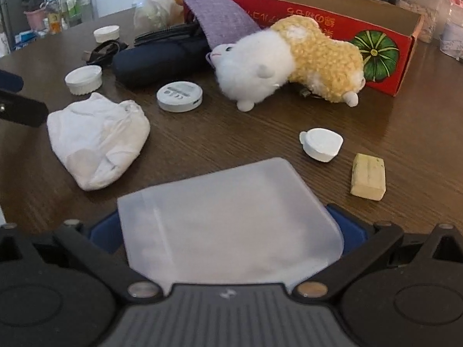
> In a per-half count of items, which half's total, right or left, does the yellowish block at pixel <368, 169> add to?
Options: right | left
right
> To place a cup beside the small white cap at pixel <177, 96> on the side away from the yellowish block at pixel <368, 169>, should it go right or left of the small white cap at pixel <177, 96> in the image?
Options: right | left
left
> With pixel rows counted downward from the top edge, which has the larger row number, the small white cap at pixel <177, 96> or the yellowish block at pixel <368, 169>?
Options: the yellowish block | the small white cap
the yellowish block
